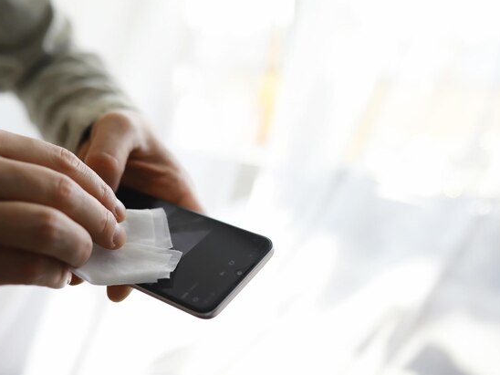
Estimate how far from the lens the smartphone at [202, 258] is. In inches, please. 18.9 inches.
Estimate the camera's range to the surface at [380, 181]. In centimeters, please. 66.6 centimeters.
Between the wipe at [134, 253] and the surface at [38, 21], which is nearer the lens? The wipe at [134, 253].
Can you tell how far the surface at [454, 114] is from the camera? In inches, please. 25.0 inches.
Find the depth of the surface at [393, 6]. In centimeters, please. 63.5 centimeters.
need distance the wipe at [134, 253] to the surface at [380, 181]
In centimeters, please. 29.1 centimeters.
